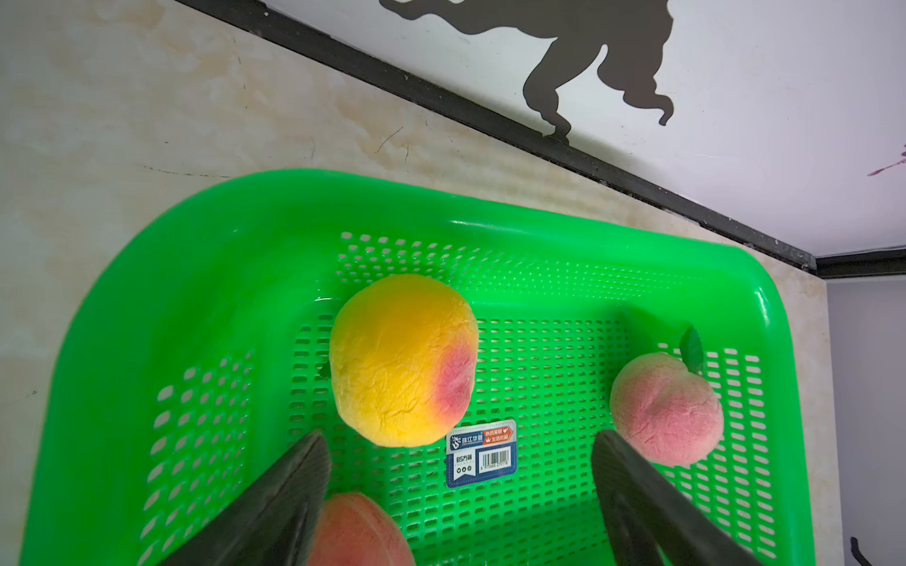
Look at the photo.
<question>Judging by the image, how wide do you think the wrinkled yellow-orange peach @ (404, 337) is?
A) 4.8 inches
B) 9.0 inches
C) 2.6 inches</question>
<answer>C</answer>
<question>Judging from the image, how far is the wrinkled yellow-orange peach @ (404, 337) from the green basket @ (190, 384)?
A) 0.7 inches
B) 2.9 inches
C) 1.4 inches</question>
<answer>B</answer>
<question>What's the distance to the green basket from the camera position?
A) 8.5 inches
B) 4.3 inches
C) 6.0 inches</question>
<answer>B</answer>
